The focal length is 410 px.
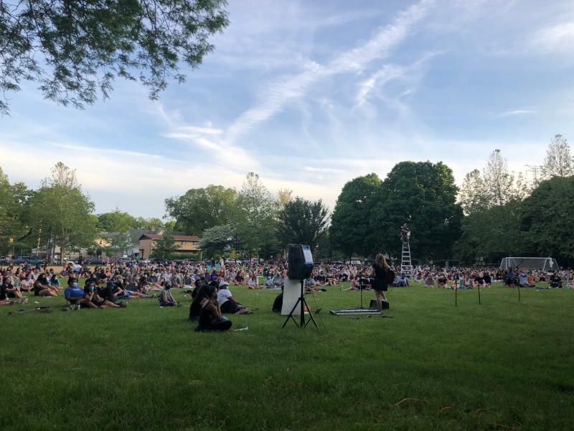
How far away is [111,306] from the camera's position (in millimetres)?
14250

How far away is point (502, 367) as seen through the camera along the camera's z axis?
6504 millimetres

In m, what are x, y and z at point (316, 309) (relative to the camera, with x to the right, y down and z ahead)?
(0.91, 2.96, 12.99)

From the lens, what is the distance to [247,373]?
19.1 ft

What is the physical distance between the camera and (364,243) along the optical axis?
181 feet

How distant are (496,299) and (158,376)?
15.7 meters

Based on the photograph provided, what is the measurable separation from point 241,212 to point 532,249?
37.7m

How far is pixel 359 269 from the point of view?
3853 centimetres

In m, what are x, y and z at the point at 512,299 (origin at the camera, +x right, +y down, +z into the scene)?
(9.22, 3.44, 16.92)

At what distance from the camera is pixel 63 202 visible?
52469 millimetres

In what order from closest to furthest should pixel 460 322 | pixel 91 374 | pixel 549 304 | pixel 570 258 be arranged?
pixel 91 374
pixel 460 322
pixel 549 304
pixel 570 258

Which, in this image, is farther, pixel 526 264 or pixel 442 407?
pixel 526 264

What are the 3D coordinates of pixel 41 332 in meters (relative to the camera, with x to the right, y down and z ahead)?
(-5.26, 2.51, 8.86)

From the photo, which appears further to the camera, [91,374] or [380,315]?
[380,315]

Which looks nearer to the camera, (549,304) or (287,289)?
(287,289)

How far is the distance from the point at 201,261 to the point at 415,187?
28204 mm

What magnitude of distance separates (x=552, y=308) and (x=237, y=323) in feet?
36.0

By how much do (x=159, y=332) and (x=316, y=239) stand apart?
51.1 meters

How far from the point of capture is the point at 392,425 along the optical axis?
4.34 meters

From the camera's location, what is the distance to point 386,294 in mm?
19094

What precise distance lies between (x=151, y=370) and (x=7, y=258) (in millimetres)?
57396

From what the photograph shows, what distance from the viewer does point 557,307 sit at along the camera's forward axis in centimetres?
1462

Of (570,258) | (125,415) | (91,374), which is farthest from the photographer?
(570,258)
